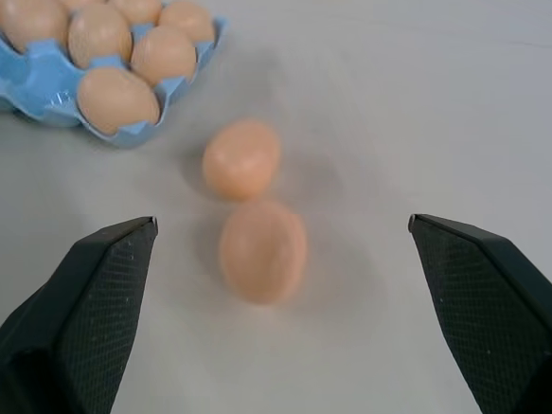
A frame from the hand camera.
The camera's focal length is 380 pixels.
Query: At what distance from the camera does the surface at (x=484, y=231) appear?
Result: around 0.083 m
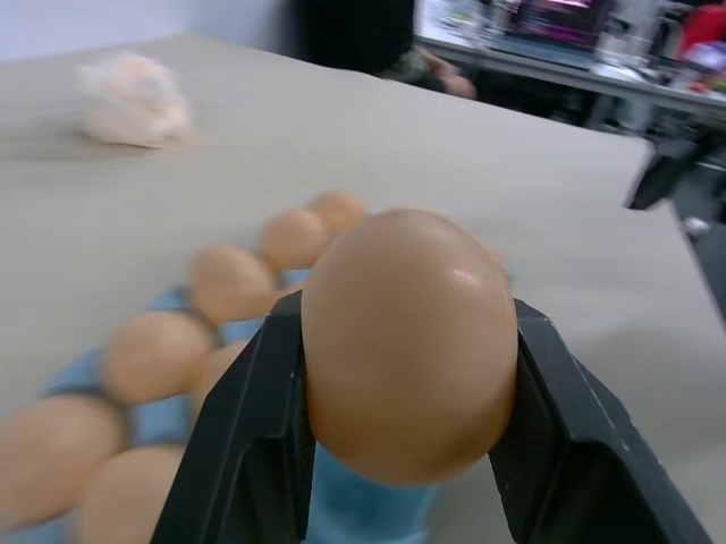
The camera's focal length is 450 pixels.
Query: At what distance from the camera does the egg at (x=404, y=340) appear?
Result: around 0.066 m
